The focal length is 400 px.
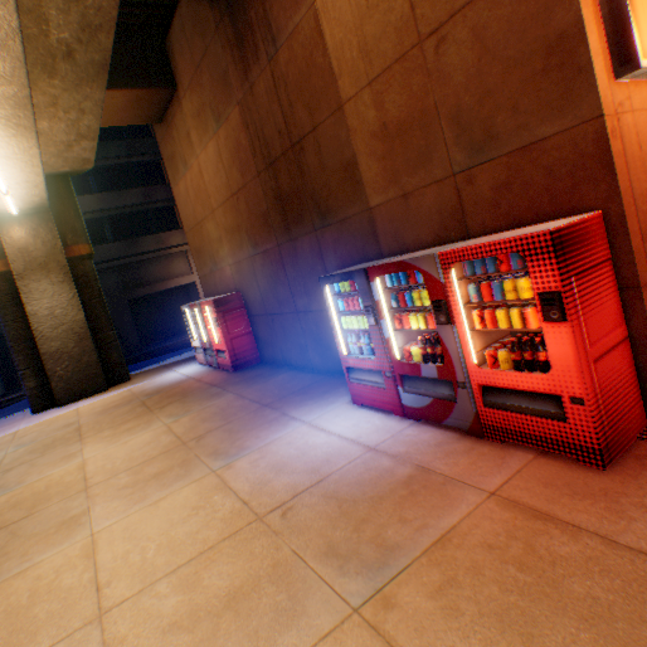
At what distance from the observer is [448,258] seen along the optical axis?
4077mm

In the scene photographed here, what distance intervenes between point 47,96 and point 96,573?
327 inches

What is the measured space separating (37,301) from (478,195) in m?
13.0

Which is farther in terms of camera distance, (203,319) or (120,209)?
(120,209)

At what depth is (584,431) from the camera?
359 centimetres

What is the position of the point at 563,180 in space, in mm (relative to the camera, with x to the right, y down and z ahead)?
(2200, -1339, 3821)

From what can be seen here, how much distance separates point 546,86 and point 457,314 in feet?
7.25

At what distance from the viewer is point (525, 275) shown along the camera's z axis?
12.8 ft

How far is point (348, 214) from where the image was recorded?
633cm

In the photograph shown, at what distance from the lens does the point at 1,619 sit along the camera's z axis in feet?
11.6

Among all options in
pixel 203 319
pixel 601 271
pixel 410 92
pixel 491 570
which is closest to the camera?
pixel 491 570

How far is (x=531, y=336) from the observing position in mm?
3935

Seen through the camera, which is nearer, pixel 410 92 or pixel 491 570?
pixel 491 570

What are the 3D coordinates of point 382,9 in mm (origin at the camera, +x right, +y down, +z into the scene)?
(691, -3780, 4657)

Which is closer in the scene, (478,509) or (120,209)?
(478,509)

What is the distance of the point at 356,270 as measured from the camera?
17.3ft

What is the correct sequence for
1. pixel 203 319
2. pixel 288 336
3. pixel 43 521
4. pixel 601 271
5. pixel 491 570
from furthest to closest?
1. pixel 203 319
2. pixel 288 336
3. pixel 43 521
4. pixel 601 271
5. pixel 491 570

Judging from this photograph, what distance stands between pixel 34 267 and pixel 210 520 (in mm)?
11634

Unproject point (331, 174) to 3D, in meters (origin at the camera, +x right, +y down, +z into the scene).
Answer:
(0.11, -2.41, 6.33)

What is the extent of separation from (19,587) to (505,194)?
6287 mm

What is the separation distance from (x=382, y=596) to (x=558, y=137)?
13.2 feet

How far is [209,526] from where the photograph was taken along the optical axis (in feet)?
13.6

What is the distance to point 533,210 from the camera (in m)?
4.12
